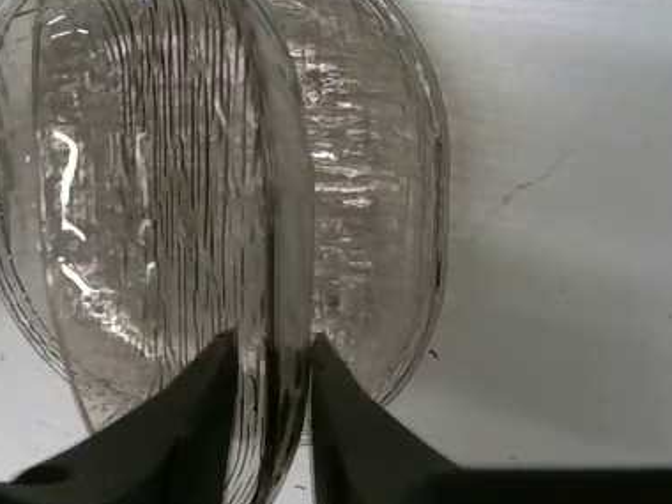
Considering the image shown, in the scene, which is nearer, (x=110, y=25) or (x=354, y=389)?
(x=354, y=389)

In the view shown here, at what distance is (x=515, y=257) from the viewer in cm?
19.4

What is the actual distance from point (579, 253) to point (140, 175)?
0.392ft

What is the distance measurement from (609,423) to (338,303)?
85 mm

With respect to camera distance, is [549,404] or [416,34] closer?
[416,34]

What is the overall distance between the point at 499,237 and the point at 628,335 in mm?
44

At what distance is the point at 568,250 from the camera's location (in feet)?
0.620

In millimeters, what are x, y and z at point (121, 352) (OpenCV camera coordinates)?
(-62, 29, 198)

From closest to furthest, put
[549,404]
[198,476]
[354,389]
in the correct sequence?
[198,476] < [354,389] < [549,404]

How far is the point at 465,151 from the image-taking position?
188mm

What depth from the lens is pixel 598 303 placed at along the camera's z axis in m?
0.191

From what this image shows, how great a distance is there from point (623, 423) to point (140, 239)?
146 mm

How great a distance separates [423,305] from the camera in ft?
0.662

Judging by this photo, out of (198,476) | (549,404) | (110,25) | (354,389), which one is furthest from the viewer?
(549,404)

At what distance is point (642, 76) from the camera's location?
171 millimetres

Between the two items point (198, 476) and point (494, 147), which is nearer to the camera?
point (198, 476)

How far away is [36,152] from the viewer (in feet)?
0.659

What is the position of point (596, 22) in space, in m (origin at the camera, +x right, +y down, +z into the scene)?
(0.063, -0.055, 0.171)

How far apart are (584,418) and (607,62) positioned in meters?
0.099

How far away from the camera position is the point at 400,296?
20.2 centimetres

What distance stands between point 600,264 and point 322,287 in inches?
3.03

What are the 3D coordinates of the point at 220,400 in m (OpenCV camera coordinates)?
(-0.019, 0.024, 0.110)

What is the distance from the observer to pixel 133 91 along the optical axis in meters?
0.182
